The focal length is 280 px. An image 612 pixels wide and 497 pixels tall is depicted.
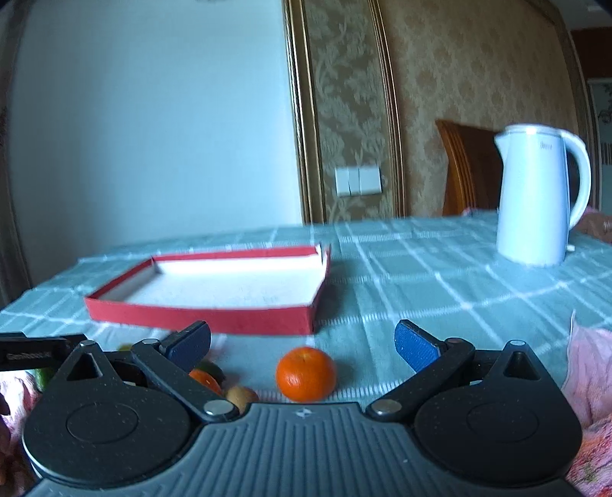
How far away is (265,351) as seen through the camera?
0.251 meters

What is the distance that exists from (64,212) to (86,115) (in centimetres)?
38.0

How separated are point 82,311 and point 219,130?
75.6 cm

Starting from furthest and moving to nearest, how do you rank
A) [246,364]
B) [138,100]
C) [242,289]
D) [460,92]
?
[460,92] → [138,100] → [242,289] → [246,364]

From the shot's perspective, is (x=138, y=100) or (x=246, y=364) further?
(x=138, y=100)

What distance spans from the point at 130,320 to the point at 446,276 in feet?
1.378

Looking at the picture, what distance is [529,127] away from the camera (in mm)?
316

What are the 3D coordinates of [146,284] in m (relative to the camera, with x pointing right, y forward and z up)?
(-0.261, 0.425, -0.048)

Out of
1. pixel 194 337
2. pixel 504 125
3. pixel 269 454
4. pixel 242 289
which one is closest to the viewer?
pixel 269 454

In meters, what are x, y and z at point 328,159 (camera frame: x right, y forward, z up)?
(0.086, 0.929, 0.325)

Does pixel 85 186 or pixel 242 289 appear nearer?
pixel 242 289

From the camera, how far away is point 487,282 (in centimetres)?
32.7

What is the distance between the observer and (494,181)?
1.058m

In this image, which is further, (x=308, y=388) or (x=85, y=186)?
(x=85, y=186)

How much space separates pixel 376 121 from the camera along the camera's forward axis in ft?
3.072

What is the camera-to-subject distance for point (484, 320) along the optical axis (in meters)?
0.250

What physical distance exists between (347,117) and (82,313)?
94.6 centimetres

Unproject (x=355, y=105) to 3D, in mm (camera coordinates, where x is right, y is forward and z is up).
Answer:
(185, 904, 533)

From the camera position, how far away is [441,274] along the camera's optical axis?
1.232 ft

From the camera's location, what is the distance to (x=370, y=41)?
33.35 inches

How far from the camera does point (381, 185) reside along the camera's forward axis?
1.001m

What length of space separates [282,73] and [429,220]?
0.709 metres

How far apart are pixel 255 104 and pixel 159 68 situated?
0.402 metres
